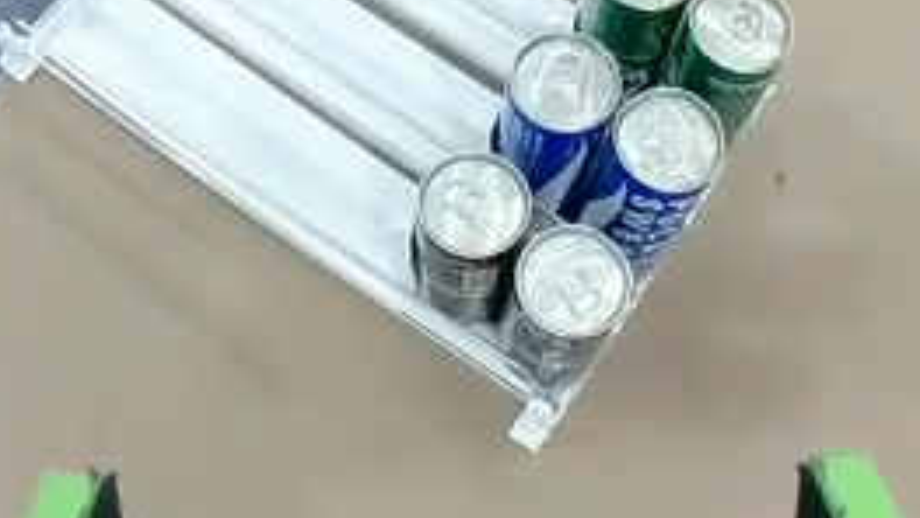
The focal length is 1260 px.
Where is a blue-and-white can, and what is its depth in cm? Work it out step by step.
Location: (564, 92)
Edges: (504, 97), (604, 139)
Apparent size = √((604 - 504)² + (139 - 97)²) = 108 px
True size ≈ 4.9 cm
Distance = focal length · true size / apparent size = 1260 · 4.9 / 108 = 57.2 cm
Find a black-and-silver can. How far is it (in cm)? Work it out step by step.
Location: (477, 204)
Edges: (414, 238), (522, 238)
Apparent size = 522 - 414 = 108 px
True size ≈ 4.8 cm
Distance = focal length · true size / apparent size = 1260 · 4.8 / 108 = 56.0 cm
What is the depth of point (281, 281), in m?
0.671
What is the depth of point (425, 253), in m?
0.582
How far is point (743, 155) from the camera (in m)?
0.718
